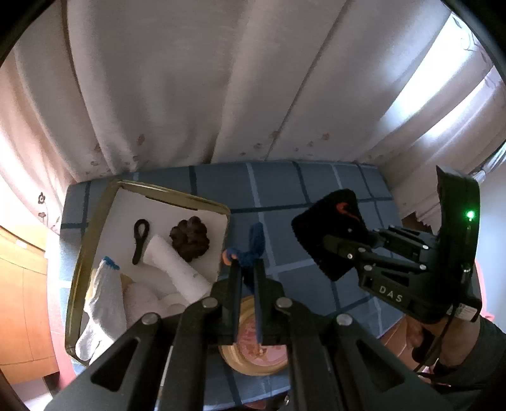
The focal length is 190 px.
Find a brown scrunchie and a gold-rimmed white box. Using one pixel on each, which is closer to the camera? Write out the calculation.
Brown scrunchie: pixel (190, 238), depth ≈ 25.0 cm
Gold-rimmed white box: pixel (94, 227), depth ≈ 21.5 cm
Comparison: 21.5 < 25.0
Answer: gold-rimmed white box
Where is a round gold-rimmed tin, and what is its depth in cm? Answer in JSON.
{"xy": [253, 351], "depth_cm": 19.1}
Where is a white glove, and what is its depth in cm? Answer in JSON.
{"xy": [102, 303], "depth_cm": 14.5}
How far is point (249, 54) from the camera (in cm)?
15.0
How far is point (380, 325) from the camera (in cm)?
28.7
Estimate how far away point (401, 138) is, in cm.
33.2
